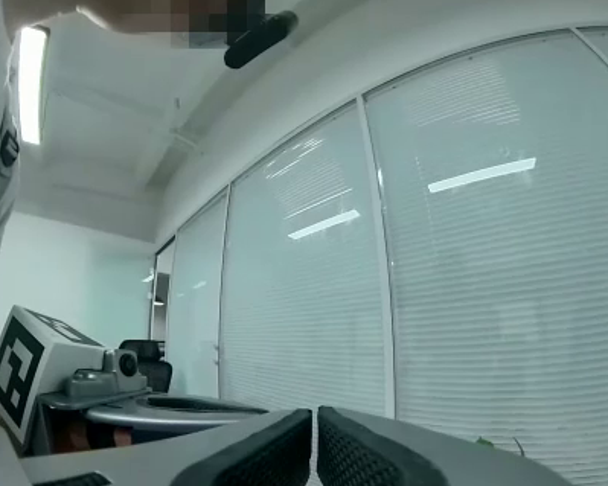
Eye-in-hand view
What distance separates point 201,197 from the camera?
approx. 210.2 centimetres
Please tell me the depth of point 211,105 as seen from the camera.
approx. 234.2 centimetres
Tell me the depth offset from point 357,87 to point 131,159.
approx. 159.6 centimetres
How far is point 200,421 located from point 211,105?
approx. 292.3 centimetres
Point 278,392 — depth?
approx. 90.4 centimetres
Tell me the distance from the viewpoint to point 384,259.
approx. 76.5 centimetres
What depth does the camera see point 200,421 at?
approx. 8.3 centimetres
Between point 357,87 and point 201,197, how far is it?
approx. 159.4 centimetres
